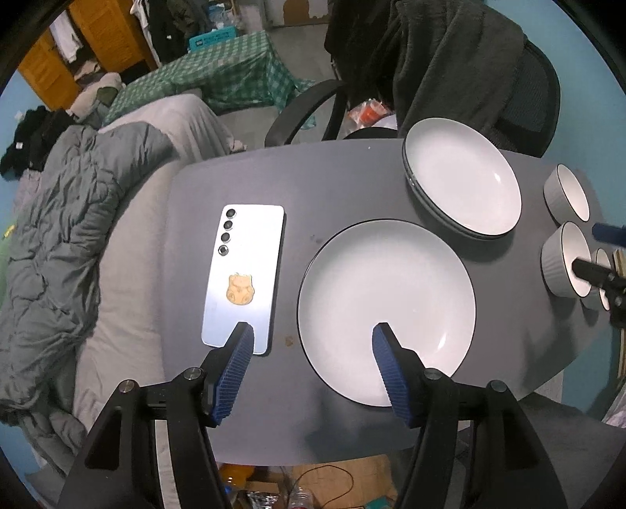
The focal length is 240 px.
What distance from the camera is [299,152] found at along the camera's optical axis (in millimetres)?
278

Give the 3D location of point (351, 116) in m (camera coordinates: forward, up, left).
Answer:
(0.972, 0.694, -0.184)

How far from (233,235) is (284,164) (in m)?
0.107

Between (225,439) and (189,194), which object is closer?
(225,439)

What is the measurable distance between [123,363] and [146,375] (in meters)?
0.083

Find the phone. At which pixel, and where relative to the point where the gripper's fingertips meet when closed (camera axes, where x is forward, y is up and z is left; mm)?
(245, 274), offset (105, 24, 68)

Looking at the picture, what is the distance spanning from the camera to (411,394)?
0.212 feet

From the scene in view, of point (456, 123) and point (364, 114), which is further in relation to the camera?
point (364, 114)

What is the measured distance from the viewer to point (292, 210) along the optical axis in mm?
257

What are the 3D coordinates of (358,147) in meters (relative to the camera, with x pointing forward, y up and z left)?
(0.279, 0.148, -0.059)

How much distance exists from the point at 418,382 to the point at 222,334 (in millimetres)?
198

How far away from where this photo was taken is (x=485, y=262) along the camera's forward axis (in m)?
0.234

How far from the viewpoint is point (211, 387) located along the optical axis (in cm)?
6.6

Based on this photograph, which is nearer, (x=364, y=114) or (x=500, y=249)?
(x=500, y=249)

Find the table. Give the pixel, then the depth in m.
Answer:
(344, 183), 0.264 m

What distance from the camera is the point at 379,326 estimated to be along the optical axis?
0.347 feet

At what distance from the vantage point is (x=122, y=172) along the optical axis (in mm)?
482

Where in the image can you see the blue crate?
(213, 38)

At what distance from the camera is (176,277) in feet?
0.780

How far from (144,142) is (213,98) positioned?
0.787m
